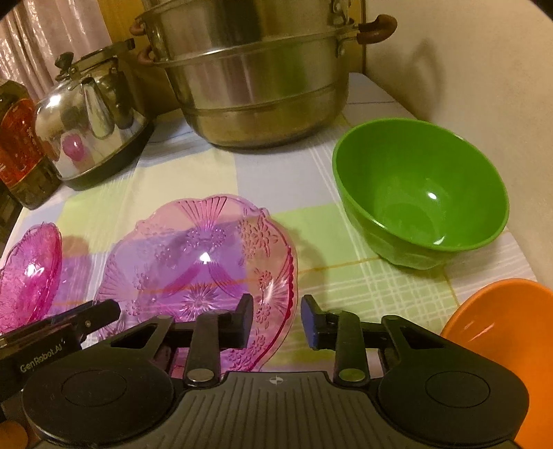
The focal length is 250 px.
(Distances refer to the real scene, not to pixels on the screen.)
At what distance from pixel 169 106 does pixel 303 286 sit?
49.5 centimetres

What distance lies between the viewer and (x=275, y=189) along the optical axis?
11.52 inches

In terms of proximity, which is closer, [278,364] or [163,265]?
[278,364]

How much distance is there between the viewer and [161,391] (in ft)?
0.157

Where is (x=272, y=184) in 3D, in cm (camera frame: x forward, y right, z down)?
(29.8, -0.1, -6.3)

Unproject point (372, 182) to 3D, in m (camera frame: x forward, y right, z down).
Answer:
(0.233, 0.096, -0.055)

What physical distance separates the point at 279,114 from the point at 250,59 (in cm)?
7.9

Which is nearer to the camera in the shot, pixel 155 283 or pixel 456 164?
pixel 456 164

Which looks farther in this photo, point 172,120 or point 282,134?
point 172,120

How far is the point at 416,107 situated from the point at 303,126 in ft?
0.732

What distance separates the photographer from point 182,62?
234mm

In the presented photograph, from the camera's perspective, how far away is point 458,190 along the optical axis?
196 millimetres

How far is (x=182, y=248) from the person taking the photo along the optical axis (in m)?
0.252

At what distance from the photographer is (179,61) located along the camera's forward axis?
233 millimetres

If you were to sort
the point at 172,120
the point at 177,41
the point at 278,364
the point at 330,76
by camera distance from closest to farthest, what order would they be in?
the point at 278,364 < the point at 177,41 < the point at 330,76 < the point at 172,120

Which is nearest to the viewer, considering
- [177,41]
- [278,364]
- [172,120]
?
[278,364]

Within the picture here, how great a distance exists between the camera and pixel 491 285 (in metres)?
0.109

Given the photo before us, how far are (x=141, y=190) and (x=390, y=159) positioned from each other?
0.329 meters

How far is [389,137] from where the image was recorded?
0.217 meters

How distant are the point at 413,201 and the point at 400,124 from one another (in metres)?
0.079

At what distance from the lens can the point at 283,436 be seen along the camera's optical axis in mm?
38

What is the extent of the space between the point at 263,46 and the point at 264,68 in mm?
27

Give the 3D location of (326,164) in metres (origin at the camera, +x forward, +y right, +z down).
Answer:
(0.305, 0.066, -0.091)
